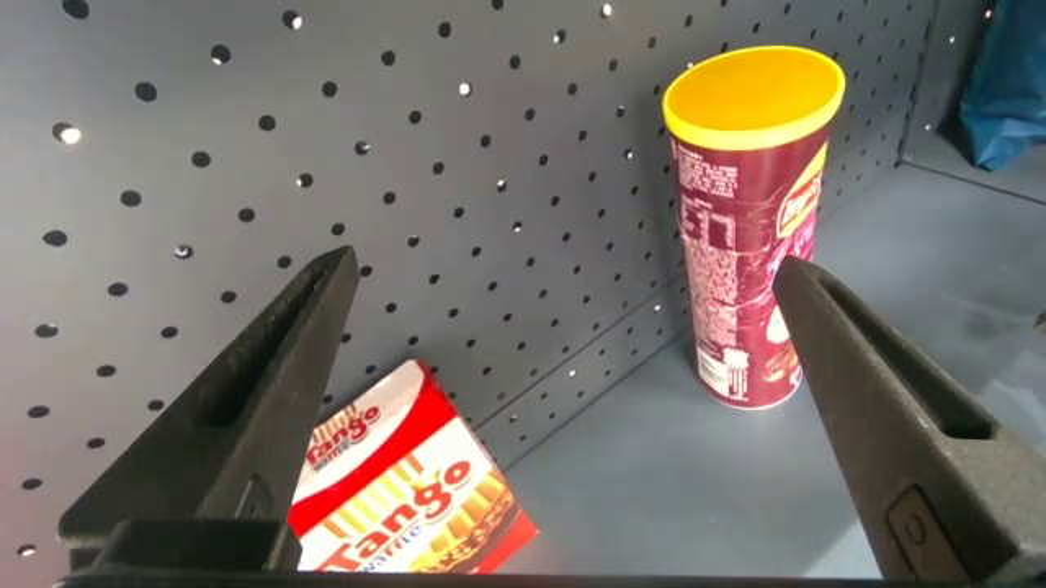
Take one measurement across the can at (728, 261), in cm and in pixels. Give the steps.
Real size: about 20.6 cm
Opposite edges: (709, 390), (761, 46)
Apparent size = sqrt((761 - 709)^2 + (390 - 46)^2) = 348 px
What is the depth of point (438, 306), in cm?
28.5
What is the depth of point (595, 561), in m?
0.305
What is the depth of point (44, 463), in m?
0.212
